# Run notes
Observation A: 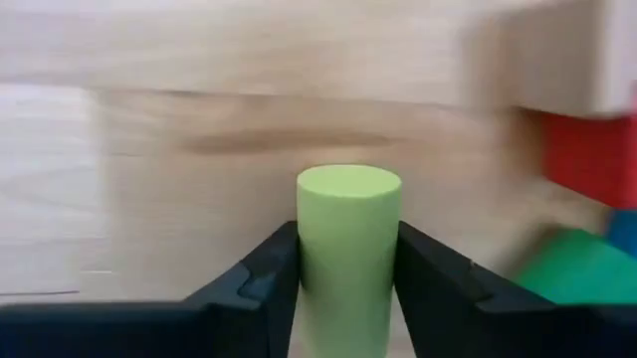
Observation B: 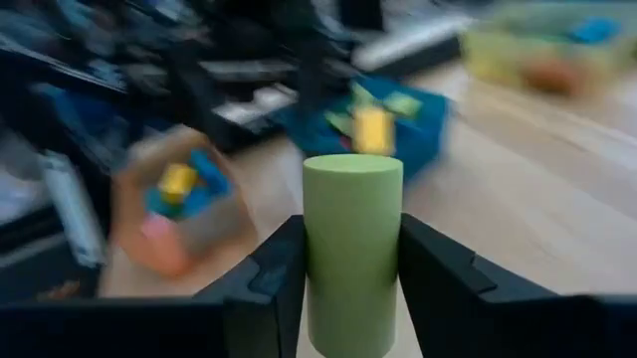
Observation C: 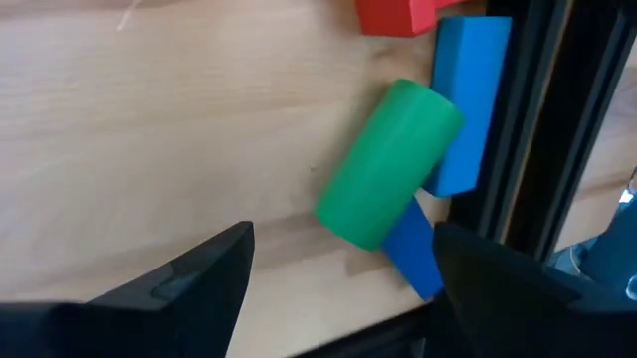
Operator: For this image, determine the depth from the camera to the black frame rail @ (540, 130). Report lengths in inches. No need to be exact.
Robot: 7 inches.
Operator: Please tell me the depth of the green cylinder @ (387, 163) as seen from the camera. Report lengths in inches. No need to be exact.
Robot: 5 inches.
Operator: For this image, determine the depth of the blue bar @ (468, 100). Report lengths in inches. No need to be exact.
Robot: 5 inches.
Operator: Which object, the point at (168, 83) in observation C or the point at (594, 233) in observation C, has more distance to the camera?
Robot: The point at (594, 233) in observation C.
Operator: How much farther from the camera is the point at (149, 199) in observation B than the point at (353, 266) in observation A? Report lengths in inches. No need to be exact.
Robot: 13 inches.
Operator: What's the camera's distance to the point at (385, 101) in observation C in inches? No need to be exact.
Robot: 5 inches.
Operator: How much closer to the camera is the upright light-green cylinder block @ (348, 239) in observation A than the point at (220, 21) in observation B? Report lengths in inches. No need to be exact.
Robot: 6 inches.
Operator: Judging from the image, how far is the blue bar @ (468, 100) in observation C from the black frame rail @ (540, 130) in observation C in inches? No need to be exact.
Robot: 3 inches.
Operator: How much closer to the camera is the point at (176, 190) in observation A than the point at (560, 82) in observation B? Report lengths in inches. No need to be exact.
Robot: 11 inches.
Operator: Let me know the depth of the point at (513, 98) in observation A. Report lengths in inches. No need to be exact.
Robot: 4 inches.
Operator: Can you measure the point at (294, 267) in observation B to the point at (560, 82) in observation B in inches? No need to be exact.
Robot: 18 inches.
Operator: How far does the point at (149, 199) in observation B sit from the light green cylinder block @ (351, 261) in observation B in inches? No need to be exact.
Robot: 15 inches.
